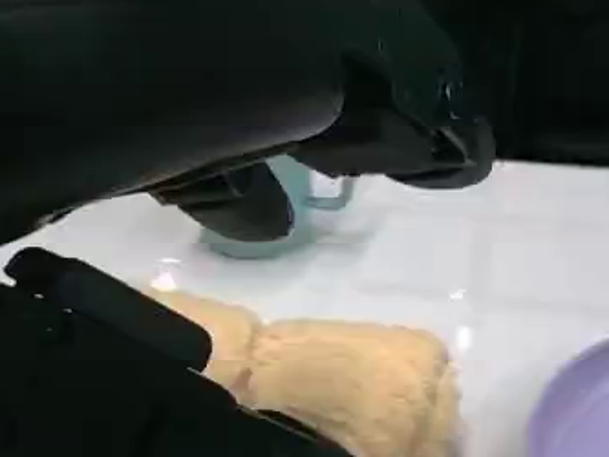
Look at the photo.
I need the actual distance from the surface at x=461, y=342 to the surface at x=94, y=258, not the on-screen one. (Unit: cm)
Close to 23.7 cm.
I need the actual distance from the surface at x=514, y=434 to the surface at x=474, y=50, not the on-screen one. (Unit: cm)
Close to 60.2 cm.
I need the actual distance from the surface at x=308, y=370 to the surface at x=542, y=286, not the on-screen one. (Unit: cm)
Close to 19.3 cm.
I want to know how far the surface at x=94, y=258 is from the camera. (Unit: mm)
That's 463 mm.
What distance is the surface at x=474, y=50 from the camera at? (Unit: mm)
Close to 827 mm.
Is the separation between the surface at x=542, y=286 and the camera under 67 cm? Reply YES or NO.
YES
